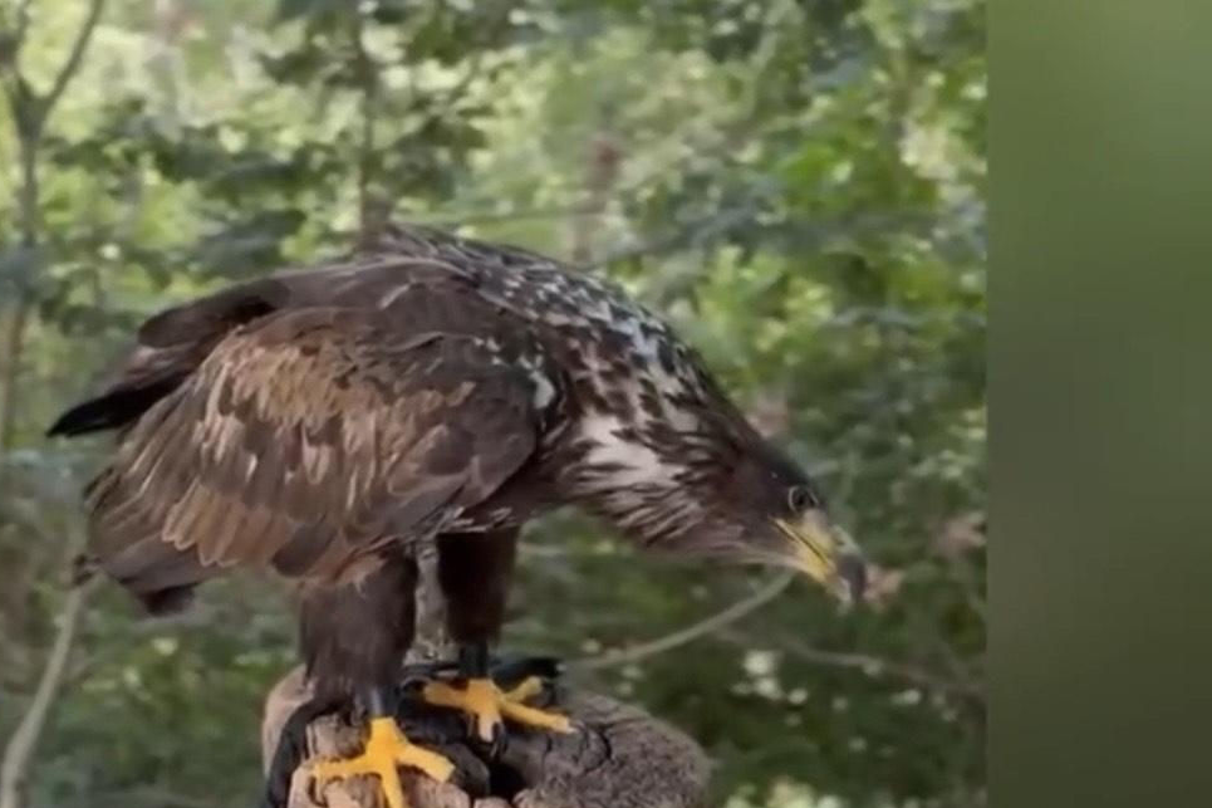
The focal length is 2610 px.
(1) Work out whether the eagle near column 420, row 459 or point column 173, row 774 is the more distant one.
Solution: point column 173, row 774
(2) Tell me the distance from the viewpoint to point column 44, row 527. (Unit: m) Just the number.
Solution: 2.854
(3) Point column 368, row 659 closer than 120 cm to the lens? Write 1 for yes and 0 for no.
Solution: 0
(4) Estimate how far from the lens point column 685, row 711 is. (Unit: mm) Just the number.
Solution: 2876
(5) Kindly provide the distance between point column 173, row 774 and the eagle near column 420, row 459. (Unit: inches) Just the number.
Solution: 29.2
